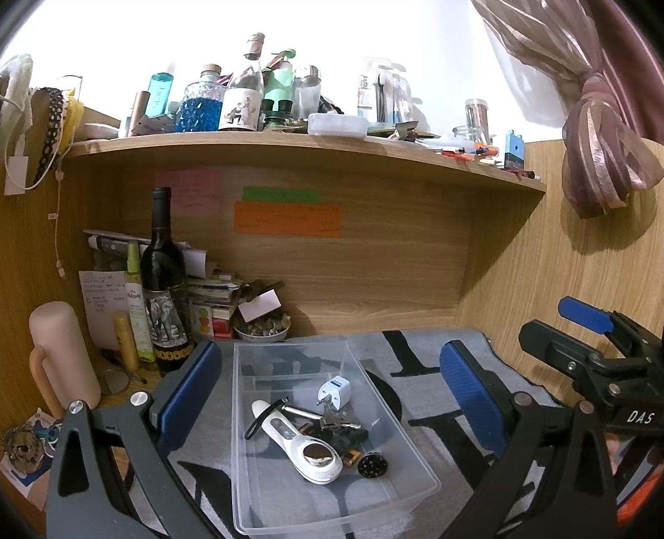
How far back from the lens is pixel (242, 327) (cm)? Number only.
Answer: 43.6
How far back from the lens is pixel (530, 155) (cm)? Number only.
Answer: 35.0
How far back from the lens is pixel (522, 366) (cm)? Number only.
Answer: 37.3
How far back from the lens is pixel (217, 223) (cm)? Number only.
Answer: 46.4
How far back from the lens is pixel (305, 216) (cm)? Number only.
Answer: 49.1
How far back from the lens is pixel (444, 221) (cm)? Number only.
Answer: 53.9
